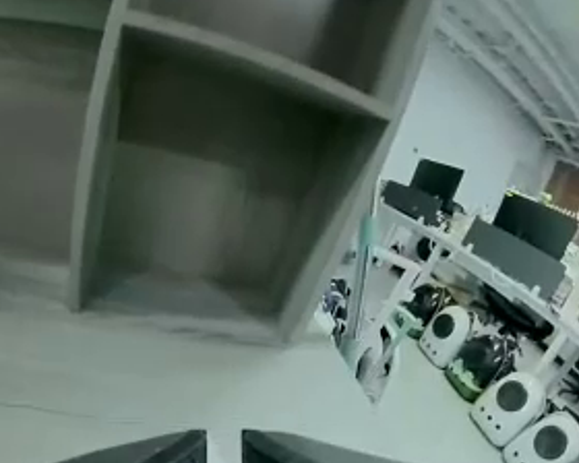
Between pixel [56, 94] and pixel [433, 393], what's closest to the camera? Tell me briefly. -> Going with pixel [56, 94].
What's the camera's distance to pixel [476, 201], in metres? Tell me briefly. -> Depth: 4.16 m.
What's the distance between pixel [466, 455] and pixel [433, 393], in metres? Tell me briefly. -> Roughly 0.44 m.
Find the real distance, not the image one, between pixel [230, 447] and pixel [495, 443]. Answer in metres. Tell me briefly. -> About 1.98 m, straight-line.
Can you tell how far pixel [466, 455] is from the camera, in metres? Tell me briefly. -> Somewhere near 1.26 m.
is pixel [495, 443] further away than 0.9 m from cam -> Yes
